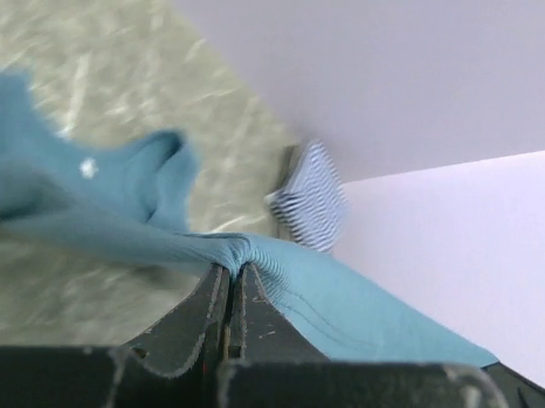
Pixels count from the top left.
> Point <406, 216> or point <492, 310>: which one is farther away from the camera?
Looks like point <406, 216>.
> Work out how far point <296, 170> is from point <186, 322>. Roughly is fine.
Around 74 centimeters, point to point.
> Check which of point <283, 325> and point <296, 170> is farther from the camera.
Point <296, 170> is further.
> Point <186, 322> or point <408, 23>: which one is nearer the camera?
Point <186, 322> is nearer the lens.
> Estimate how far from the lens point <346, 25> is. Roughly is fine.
The depth is 64 centimeters.
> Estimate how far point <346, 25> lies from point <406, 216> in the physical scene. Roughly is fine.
Looks like 45 centimeters.
